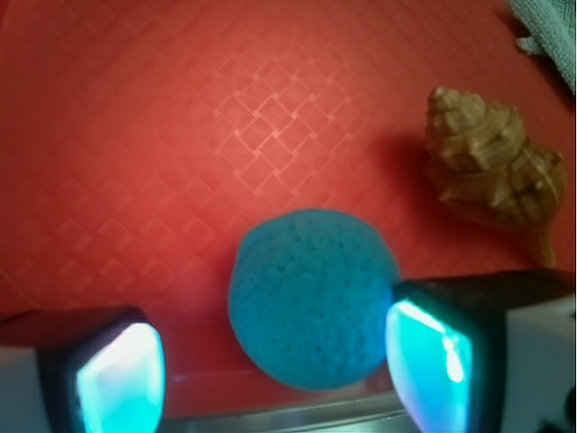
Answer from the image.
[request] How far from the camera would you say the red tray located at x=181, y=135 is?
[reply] approximately 9.1 cm
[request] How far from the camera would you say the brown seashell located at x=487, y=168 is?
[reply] approximately 8.2 cm
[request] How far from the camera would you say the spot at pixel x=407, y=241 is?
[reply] approximately 10.1 cm
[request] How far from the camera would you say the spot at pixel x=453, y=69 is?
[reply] approximately 10.4 cm
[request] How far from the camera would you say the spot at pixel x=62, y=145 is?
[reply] approximately 8.7 cm
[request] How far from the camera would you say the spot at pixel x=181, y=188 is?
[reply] approximately 9.2 cm
